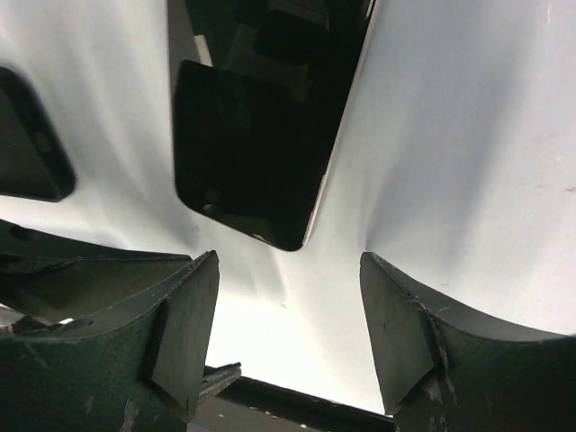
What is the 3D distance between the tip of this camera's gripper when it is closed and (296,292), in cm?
4.3

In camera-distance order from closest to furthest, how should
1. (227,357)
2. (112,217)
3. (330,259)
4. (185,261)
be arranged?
(330,259) < (185,261) < (112,217) < (227,357)

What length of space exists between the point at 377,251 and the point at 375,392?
0.352 ft

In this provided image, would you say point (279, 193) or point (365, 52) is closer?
point (365, 52)

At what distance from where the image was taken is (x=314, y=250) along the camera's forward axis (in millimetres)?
166

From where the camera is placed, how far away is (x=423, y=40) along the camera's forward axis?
10.3 centimetres

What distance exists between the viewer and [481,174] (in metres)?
0.118

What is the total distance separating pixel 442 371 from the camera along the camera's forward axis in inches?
2.71

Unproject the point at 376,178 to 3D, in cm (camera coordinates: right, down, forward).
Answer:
(3.2, -1.5, 13.4)

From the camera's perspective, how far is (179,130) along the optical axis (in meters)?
0.155

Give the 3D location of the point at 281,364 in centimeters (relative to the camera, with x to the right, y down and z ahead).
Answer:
(-0.7, 9.6, 23.2)

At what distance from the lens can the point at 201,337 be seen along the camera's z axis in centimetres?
12.1

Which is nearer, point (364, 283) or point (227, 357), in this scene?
point (364, 283)

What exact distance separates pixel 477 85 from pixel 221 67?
3.45 inches

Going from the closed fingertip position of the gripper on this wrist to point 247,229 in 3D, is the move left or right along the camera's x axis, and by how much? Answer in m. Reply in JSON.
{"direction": "left", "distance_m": 0.021}

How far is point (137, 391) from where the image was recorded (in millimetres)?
72

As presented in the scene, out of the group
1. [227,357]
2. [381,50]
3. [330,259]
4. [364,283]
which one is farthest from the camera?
[227,357]

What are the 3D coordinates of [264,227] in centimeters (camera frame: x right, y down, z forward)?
(-1.3, 0.4, 16.6)

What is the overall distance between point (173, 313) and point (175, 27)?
104 millimetres

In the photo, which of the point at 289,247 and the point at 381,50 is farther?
the point at 289,247

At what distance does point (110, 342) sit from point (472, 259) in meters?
0.127

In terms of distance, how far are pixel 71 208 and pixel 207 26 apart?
0.540 feet

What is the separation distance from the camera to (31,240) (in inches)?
5.52

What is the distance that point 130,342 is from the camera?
6.9cm

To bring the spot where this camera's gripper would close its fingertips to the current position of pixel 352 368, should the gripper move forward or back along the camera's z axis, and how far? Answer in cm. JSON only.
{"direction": "forward", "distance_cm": 5.5}

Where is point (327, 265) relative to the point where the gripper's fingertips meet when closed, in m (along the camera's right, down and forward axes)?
(0.018, 0.005, 0.018)

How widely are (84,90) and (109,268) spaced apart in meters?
0.086
